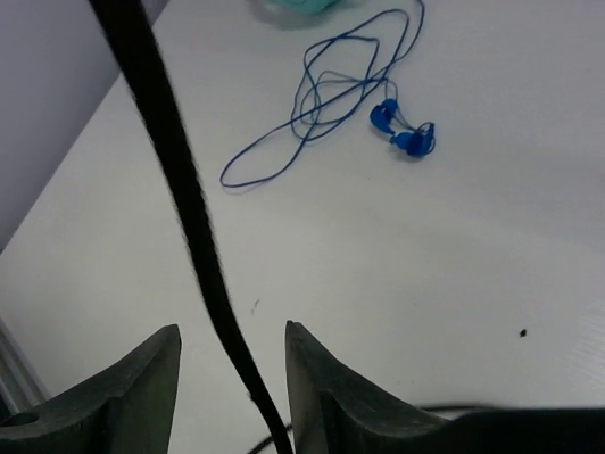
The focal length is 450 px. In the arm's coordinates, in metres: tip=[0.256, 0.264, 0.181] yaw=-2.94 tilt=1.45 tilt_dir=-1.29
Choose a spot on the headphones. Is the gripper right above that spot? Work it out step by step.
Headphones: pixel (413, 141)
Spot straight below the gripper: (383, 427)
Gap right in the picture ≈ 0.061 m
Gap up in the picture ≈ 0.177 m
Picture right, in the arm's axes = (cos(yaw), sin(yaw)) = (cos(-2.94), sin(-2.94)) = (-0.980, -0.200)
Picture up, in the arm's axes = (-sin(yaw), cos(yaw)) = (0.200, -0.980)
Move = gap right × picture right + gap up × picture up = 0.061 × (-0.980, -0.200) + 0.177 × (0.200, -0.980) = (-0.024, -0.186) m
Goal = tip + move = (0.256, 0.264) + (-0.024, -0.186) = (0.232, 0.078) m
Length of the move = √((-0.024)² + (-0.186)²) = 0.188 m
Lined up (within 0.02 m)? 0.188 ≥ 0.02, so no
